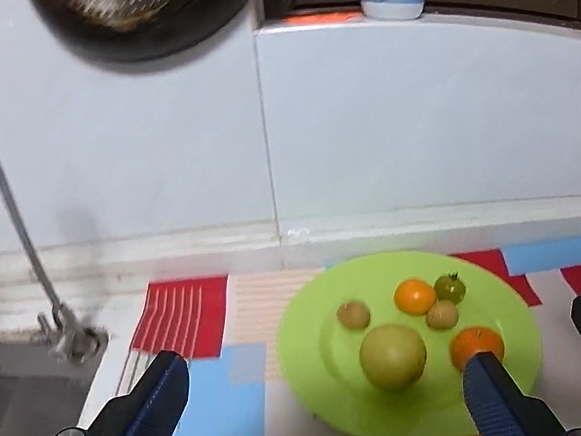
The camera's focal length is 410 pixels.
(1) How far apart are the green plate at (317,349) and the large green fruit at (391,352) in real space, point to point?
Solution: It comes to 0.073 meters.
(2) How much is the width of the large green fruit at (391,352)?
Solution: The large green fruit at (391,352): about 0.047 meters.
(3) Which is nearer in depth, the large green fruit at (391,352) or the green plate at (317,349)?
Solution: The large green fruit.
